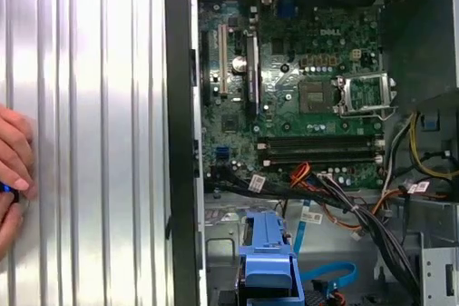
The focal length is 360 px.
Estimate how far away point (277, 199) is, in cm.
39.9
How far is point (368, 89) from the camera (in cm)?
46.2
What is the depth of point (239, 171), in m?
0.448
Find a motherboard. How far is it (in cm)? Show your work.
Position in the image: (294, 85)
Opposite edges: (289, 172), (297, 14)
Size in the image = √((297 - 289)² + (172 - 14)²) = 158 px
Physical size ≈ 20.2 cm
Depth = focal length × physical size / size in the image = 360 × 20.2 / 158 = 46.0 cm
